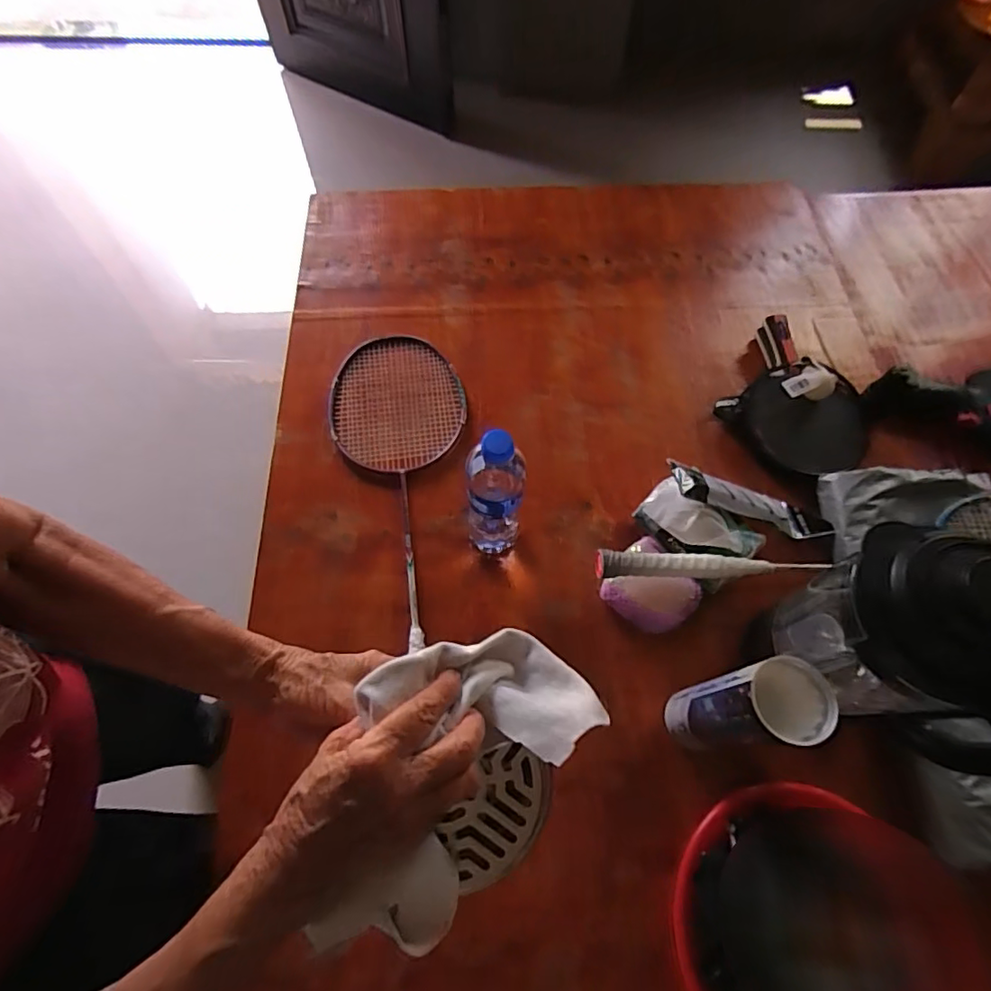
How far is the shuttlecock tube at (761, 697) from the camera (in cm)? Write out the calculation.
Endpoints: (664, 708), (839, 708)
Real span ≈ 16.8 cm
Span in the image = 839 − 664 = 175 px
Focal length ≈ 560 px
Distance from the camera = focal length × real span ÷ span in the image = 560 × 16.8 ÷ 175 = 53.8 cm
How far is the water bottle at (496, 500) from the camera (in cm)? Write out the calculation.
Endpoints: (495, 428), (495, 557)
Real span ≈ 14.4 cm
Span in the image = 557 − 428 = 129 px
Distance from the camera = focal length × real span ÷ span in the image = 560 × 14.4 ÷ 129 = 62.5 cm
